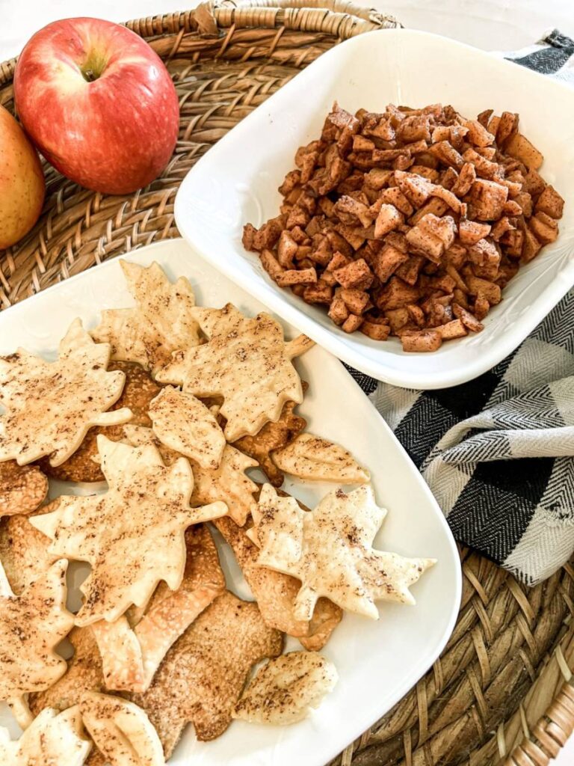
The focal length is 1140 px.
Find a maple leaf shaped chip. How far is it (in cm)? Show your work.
Position in the image: (127, 529)
Opposite edges: (76, 624), (181, 458)
Apparent span = √((181 − 76)² + (624 − 458)²) = 196 px
Real span ≈ 7.0 cm
Depth = focal length × real span / apparent span = 1140 × 7.0 / 196 = 40.7 cm
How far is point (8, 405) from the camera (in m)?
0.44
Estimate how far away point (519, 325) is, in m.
0.41
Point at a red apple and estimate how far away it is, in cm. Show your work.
Position in the image: (98, 104)
Opposite edges: (42, 29), (153, 179)
Apparent span = √((153 − 42)² + (179 − 29)²) = 187 px
Real span ≈ 8.0 cm
Depth = focal length × real span / apparent span = 1140 × 8.0 / 187 = 48.8 cm
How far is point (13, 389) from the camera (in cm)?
44.6
